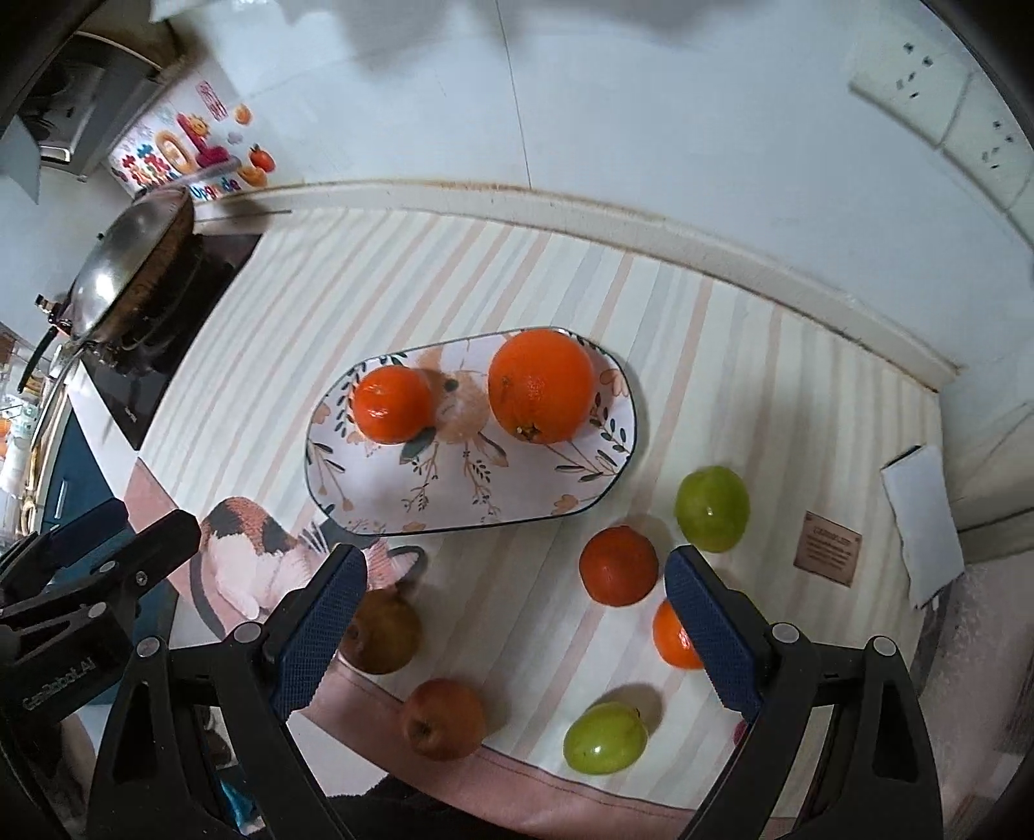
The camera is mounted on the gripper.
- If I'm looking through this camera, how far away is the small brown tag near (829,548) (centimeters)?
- Approx. 25.8 cm.
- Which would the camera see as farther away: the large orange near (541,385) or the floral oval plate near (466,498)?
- The floral oval plate.
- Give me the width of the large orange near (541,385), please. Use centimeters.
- Approx. 7.5 cm.
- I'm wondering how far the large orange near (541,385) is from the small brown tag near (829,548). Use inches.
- Approx. 11.3 in.
